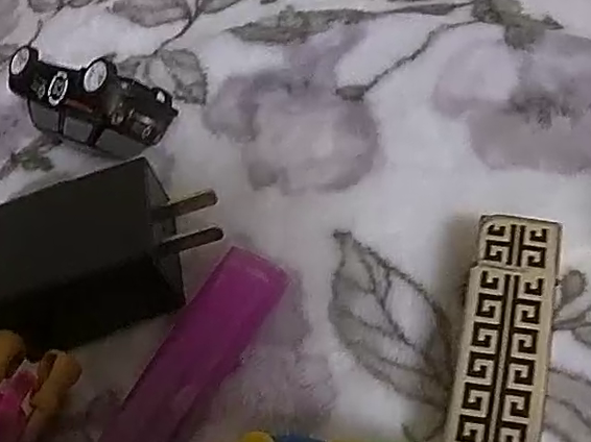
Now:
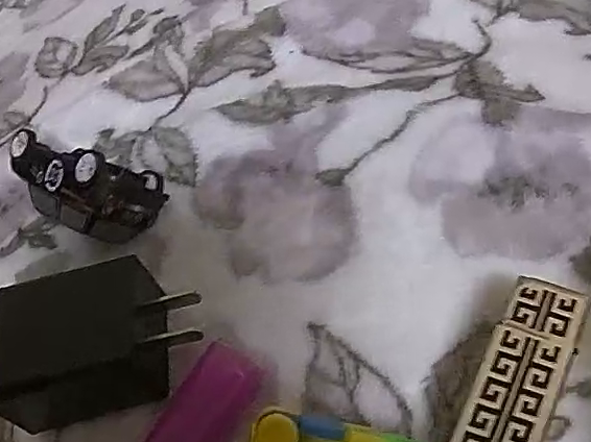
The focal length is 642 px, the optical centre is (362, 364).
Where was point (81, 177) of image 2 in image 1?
[90, 86]
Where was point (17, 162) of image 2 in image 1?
[16, 79]
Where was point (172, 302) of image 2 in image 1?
[189, 204]
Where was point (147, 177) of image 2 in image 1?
[157, 92]
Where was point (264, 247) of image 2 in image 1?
[282, 159]
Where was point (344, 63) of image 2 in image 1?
out of view
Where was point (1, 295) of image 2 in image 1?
out of view
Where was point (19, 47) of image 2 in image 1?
out of view
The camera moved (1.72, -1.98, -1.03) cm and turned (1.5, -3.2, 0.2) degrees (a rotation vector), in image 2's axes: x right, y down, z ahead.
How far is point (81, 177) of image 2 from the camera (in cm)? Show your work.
Match in image 1: (90, 86)
Lens distortion: too large to triangulate
Depth by eye ≈ 18.9 cm
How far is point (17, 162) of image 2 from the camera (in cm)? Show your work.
Match in image 1: (16, 79)
Lens distortion: too large to triangulate
Depth by eye ≈ 20.3 cm
